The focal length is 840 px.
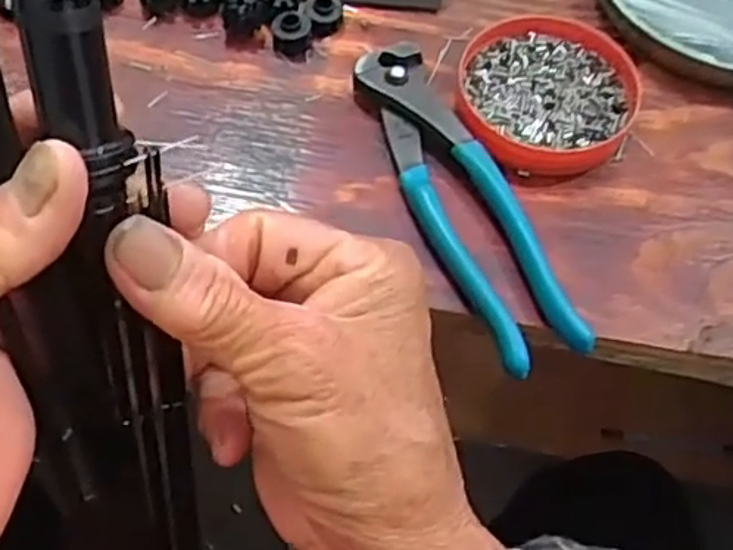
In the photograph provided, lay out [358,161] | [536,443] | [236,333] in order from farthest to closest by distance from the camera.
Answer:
[536,443] > [358,161] > [236,333]

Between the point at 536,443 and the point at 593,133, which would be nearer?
the point at 593,133

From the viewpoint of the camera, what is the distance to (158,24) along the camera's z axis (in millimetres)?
407

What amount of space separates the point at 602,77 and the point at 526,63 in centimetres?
3.6

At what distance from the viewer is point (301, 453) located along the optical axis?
214 mm

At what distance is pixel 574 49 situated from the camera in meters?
0.404

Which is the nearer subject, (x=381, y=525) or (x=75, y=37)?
(x=75, y=37)

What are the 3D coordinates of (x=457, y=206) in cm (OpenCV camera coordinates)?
(3.9, -3.0, 36.7)

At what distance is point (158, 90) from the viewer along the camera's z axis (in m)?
0.383

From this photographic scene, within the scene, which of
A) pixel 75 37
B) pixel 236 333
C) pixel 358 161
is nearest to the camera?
pixel 75 37

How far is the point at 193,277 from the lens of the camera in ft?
0.709

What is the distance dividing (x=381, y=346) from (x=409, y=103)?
17.7cm

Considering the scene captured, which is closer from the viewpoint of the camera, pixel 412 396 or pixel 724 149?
pixel 412 396

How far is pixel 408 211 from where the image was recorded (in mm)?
360

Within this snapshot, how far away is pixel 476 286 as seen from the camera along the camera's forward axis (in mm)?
328

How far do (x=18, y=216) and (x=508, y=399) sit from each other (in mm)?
1091

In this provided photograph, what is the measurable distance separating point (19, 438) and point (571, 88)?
288 millimetres

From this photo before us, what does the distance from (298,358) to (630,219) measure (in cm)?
20.7

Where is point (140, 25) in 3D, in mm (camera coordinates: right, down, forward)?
(-108, -119, 405)

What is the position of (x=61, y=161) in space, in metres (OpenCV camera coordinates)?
(-0.068, -0.025, 0.187)

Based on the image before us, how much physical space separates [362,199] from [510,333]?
90mm

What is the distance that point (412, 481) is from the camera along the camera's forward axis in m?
0.219

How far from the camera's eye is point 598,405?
45.14 inches
